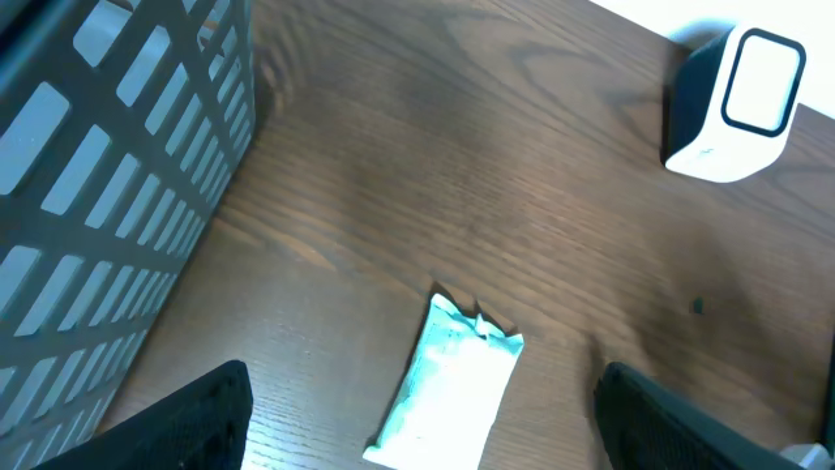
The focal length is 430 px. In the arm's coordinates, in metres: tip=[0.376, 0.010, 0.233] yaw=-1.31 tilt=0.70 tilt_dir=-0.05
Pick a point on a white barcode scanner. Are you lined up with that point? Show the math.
White barcode scanner: pixel (737, 78)
Spot straight below the gripper: (340, 342)
Offset right in the image ≈ 0.326 m
Offset up in the image ≈ 0.226 m
Image right, in the arm's axes = (cos(yaw), sin(yaw)) = (cos(-1.31), sin(-1.31)) = (0.258, -0.966)
Image up, in the arm's axes = (-sin(yaw), cos(yaw)) = (0.966, 0.258)
Move = offset right × image right + offset up × image up = 0.326 × (0.258, -0.966) + 0.226 × (0.966, 0.258) = (0.302, -0.257) m
Goal = tip + move = (0.376, 0.010) + (0.302, -0.257) = (0.678, -0.247) m
Distance to move = √(0.302² + (-0.257)²) = 0.397 m
Lined up (within 0.02 m)? 0.397 ≥ 0.02, so no
